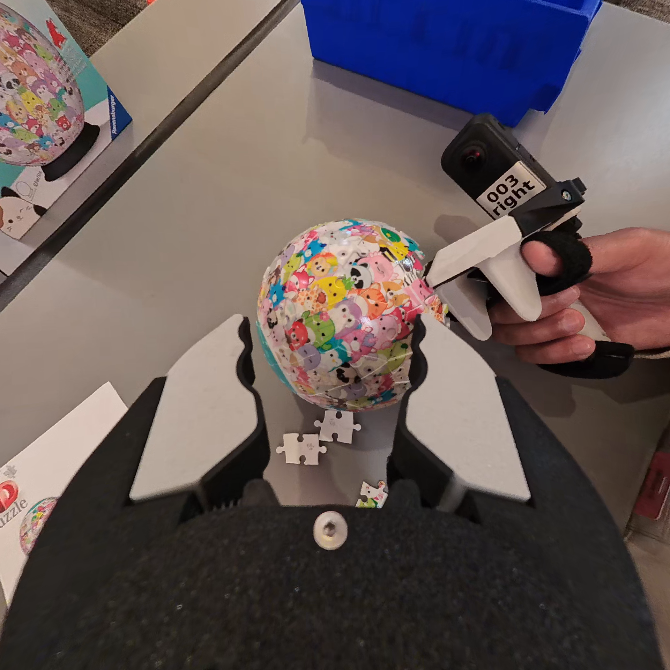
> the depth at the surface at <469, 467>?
63 mm
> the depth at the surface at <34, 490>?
242 mm
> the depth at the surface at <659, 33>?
345 mm
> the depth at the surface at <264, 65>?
356 mm
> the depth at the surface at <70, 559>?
49 mm
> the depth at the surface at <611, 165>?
302 mm
